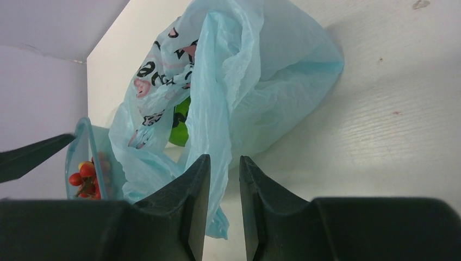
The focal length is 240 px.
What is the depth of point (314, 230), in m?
0.03
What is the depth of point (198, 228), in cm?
9.1
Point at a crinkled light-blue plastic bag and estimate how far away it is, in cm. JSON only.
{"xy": [245, 55], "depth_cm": 18.0}
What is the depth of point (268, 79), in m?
0.22
